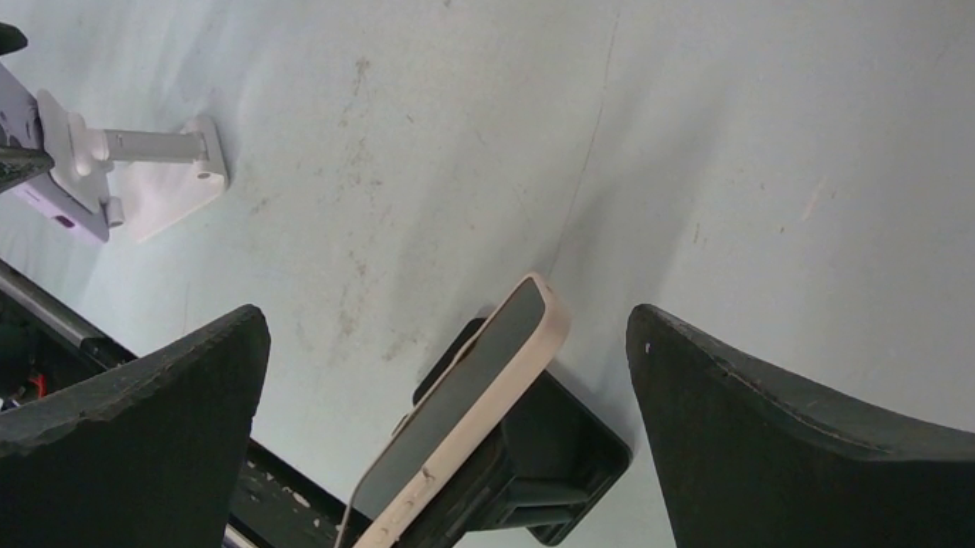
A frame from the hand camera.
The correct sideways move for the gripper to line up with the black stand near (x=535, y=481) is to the right.
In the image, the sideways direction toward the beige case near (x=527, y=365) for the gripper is right.
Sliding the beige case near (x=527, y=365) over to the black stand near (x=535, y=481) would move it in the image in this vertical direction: down.
